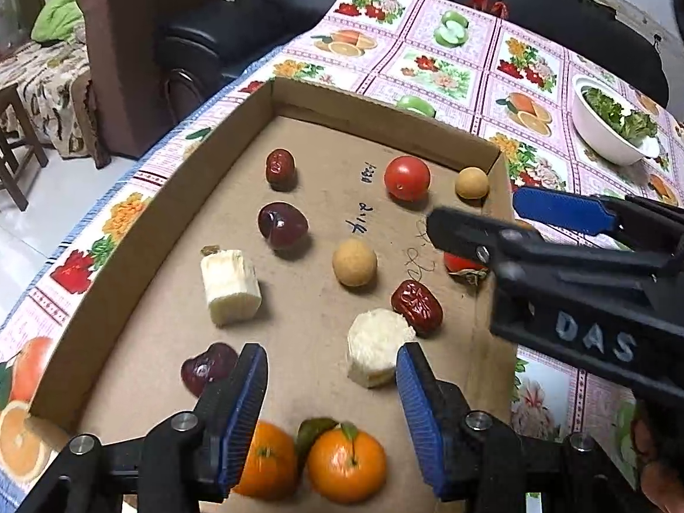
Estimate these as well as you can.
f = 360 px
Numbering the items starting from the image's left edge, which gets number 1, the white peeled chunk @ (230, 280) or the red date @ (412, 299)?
The white peeled chunk.
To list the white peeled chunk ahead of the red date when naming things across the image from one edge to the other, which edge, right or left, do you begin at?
Left.
